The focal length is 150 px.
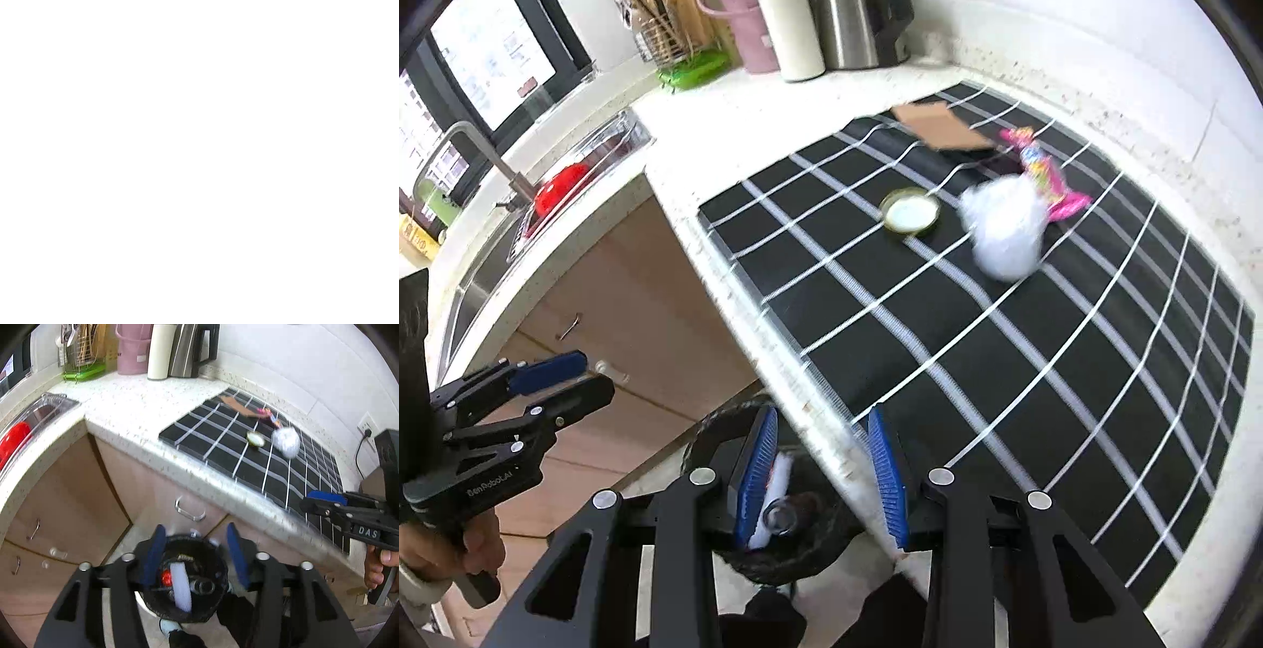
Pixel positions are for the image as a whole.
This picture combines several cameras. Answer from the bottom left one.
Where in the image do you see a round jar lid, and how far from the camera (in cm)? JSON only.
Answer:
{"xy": [255, 439], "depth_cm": 27.1}

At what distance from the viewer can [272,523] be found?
202 millimetres

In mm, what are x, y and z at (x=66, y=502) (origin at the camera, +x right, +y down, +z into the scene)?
(-353, 31, 300)

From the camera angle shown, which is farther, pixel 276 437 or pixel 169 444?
pixel 276 437

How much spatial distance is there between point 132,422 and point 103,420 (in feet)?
0.213

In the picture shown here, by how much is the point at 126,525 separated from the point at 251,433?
0.776 metres

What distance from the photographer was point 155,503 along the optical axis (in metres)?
0.409

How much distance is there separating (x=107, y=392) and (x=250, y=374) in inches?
18.98

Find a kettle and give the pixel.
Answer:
[190, 349]

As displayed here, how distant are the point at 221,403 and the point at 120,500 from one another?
543 mm

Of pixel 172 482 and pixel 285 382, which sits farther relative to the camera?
pixel 285 382

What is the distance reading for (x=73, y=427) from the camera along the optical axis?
0.717ft

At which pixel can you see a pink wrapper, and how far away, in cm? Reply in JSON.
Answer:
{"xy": [270, 416], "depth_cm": 32.6}

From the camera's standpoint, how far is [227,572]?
0.360m

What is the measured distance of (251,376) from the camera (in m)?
0.418

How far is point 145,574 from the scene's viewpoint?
2.56 inches

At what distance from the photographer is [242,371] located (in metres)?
0.420

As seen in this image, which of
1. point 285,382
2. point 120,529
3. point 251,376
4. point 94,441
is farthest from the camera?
point 120,529

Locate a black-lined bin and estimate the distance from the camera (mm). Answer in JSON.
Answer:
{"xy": [179, 539], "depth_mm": 391}

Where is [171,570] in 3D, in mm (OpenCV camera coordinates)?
(-76, 236, 410)

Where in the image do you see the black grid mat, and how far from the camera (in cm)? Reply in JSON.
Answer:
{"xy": [224, 429], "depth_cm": 27.6}

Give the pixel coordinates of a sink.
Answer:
(37, 418)

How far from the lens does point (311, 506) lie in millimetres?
137
